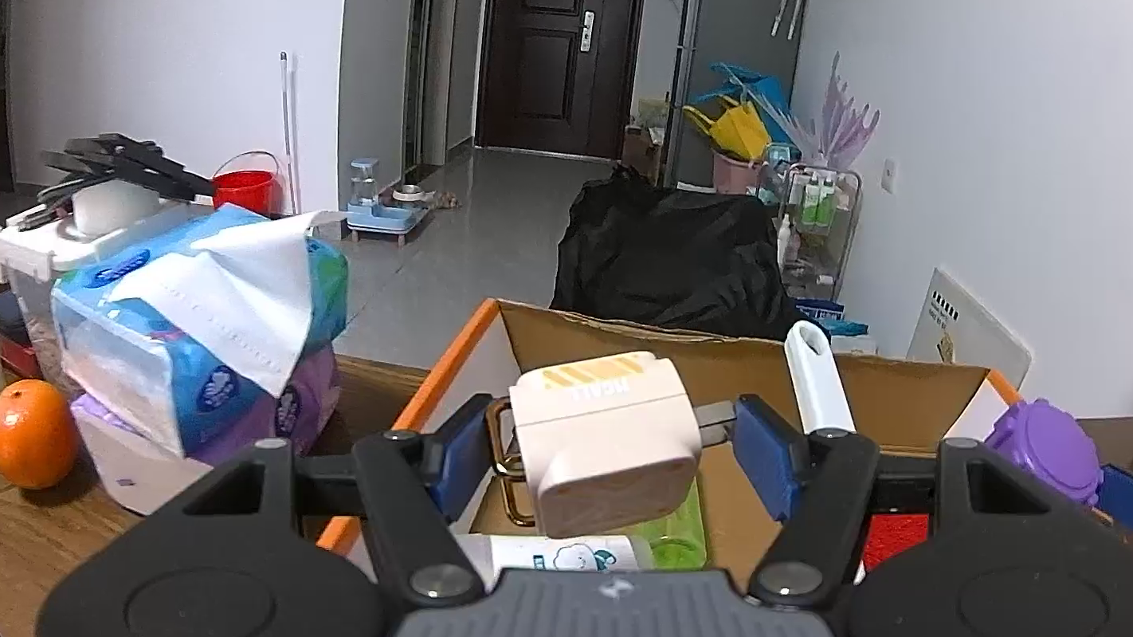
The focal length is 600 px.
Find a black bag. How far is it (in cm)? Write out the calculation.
Location: (676, 259)
Opposite edges: (564, 235), (778, 267)
Size in the image = √((778 - 564)² + (267 - 235)²) = 216 px
Actual size ≈ 48.8 cm
Depth = focal length · actual size / size in the image = 600 · 48.8 / 216 = 135.6 cm
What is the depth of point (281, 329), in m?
0.23
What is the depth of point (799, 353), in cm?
31.7
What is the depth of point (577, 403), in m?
0.13
